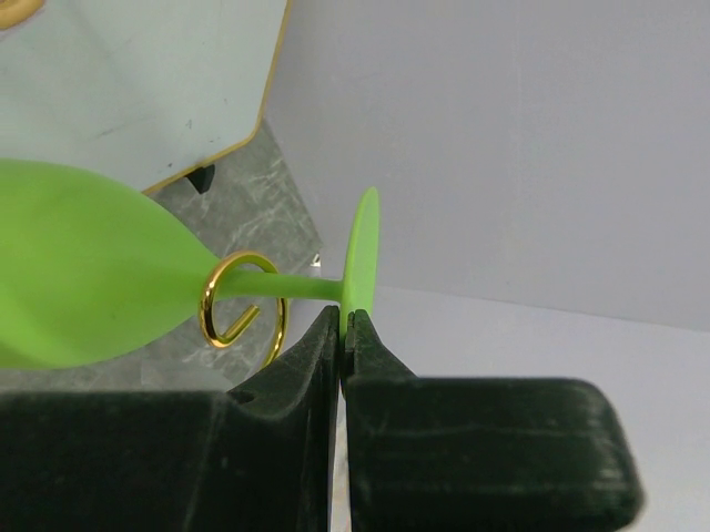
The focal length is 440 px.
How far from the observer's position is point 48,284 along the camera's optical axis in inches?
5.50

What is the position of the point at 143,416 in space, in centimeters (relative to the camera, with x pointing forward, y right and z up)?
(3.4, -1.7, -1.2)

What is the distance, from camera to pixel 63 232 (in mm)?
142

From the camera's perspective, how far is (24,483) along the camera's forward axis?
0.03 meters

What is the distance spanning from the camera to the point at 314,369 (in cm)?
9.3

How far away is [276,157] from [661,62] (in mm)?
406

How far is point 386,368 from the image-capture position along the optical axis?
0.09 m

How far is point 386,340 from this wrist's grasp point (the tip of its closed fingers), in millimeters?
450

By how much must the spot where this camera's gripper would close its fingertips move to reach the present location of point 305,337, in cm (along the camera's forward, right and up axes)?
(-2.9, -1.3, -0.4)

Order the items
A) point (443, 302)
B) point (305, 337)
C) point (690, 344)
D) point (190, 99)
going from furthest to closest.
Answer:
point (443, 302) → point (690, 344) → point (190, 99) → point (305, 337)

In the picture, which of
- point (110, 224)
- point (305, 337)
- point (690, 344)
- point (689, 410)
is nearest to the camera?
point (305, 337)

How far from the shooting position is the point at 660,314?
19.58 inches

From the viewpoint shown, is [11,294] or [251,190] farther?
[251,190]

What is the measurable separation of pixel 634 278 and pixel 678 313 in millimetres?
68

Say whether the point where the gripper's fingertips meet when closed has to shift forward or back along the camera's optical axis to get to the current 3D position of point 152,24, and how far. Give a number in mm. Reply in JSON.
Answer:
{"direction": "forward", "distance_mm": 120}

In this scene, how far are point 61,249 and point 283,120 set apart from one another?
0.41m

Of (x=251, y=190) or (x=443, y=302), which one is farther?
(x=443, y=302)

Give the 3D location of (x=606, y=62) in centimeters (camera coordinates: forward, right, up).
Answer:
(34.4, 19.4, 16.0)

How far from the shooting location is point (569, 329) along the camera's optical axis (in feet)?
1.75

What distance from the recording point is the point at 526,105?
0.40m

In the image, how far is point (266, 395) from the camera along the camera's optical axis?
0.262 feet

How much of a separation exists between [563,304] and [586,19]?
0.33 m

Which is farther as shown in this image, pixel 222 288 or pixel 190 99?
pixel 190 99

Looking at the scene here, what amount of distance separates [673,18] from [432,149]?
22.5cm

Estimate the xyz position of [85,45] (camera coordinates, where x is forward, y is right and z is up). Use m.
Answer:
(0.238, -0.153, 0.120)

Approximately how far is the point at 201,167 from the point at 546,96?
0.32 meters

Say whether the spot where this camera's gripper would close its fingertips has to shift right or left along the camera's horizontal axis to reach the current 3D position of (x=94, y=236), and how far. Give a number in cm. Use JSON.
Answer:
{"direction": "left", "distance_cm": 8.7}
